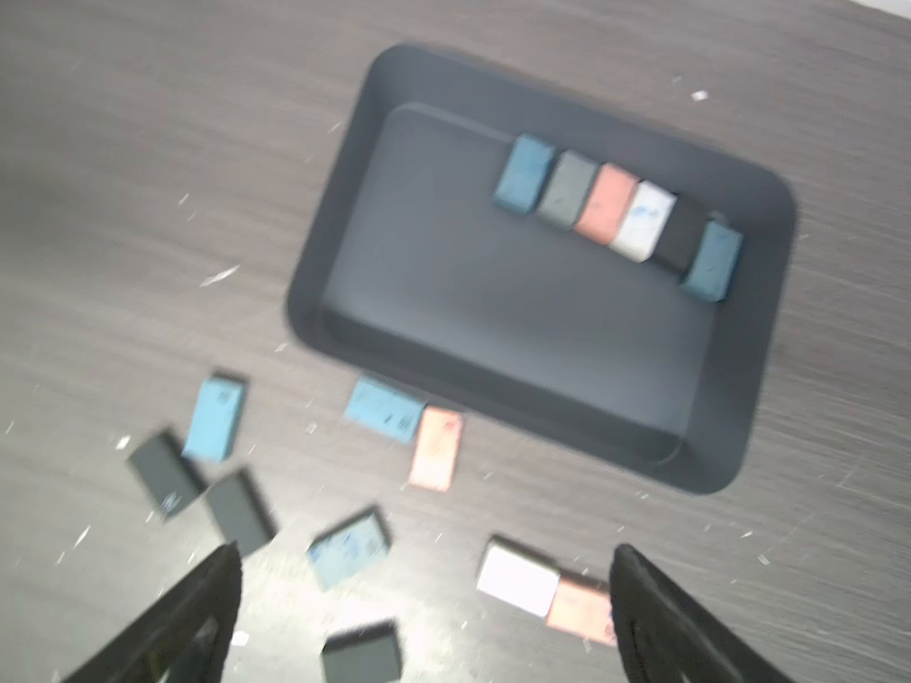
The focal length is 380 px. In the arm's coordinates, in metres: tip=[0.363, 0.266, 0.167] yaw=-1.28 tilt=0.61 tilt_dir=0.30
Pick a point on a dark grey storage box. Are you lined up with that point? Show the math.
Dark grey storage box: pixel (319, 284)
Spot straight below the gripper: (440, 467)
Error right in the picture ≈ -0.078 m
Error up in the picture ≈ 0.108 m
Picture right, in the arm's axes = (cos(yaw), sin(yaw)) = (cos(-1.28), sin(-1.28)) = (0.287, -0.958)
Picture up, in the arm's axes = (-sin(yaw), cos(yaw)) = (0.958, 0.287)
Move = error right · picture right + error up · picture up = -0.078 · (0.287, -0.958) + 0.108 · (0.958, 0.287) = (0.081, 0.106) m
New position = tip + move = (0.363, 0.266) + (0.081, 0.106) = (0.444, 0.372) m
Distance to move = √(0.081² + 0.106²) = 0.133 m
Lined up (within 0.02 m)? 0.133 ≥ 0.02, so no
